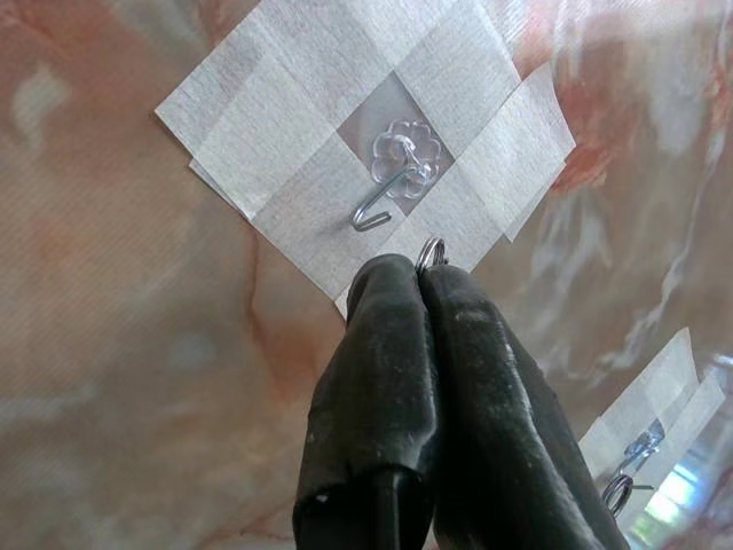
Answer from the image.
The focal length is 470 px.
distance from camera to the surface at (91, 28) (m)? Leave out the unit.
0.100
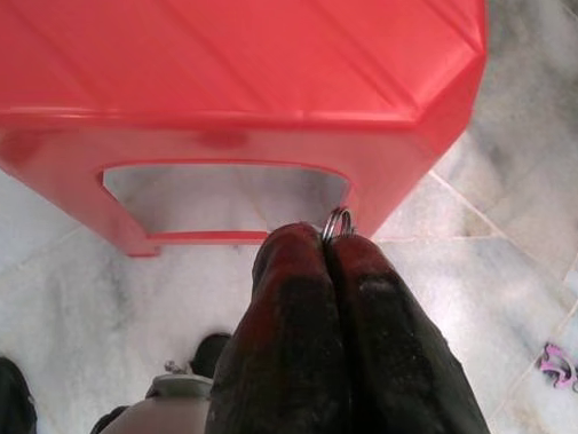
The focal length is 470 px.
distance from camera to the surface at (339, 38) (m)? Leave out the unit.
0.223
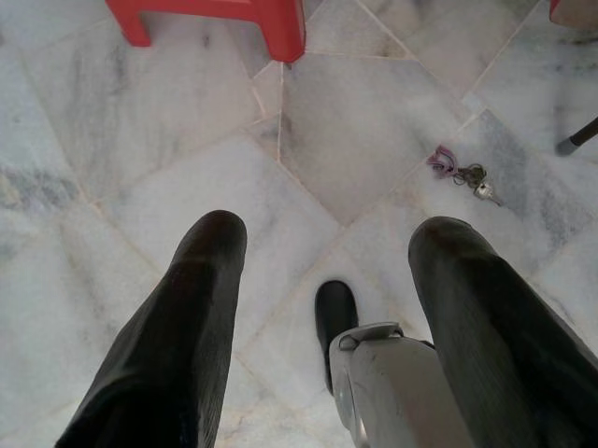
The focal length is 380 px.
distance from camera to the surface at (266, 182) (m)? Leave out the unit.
0.683
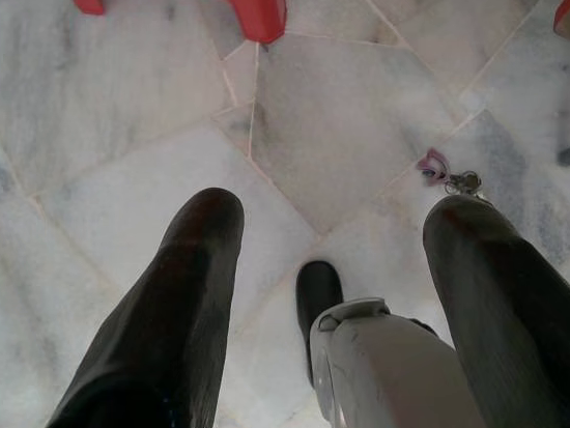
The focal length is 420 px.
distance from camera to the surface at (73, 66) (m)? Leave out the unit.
0.687
